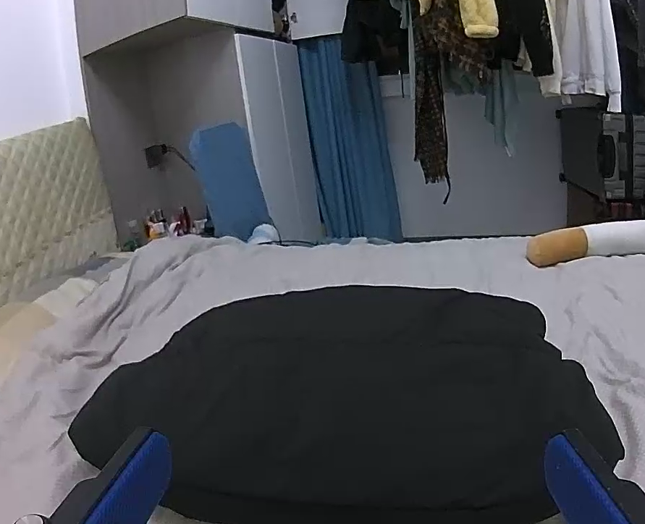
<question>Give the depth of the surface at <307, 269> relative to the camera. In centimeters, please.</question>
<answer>Roughly 106.2 cm from the viewpoint.</answer>
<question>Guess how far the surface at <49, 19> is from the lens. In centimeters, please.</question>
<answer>The camera is 119.9 cm from the surface at <49, 19>.</answer>
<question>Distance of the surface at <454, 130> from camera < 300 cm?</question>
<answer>yes</answer>
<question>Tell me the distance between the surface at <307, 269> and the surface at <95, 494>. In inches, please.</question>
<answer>The distance is about 38.8 in.</answer>
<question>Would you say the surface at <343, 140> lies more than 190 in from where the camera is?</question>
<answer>no</answer>
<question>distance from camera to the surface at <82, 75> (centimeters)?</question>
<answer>About 134.4 cm.</answer>
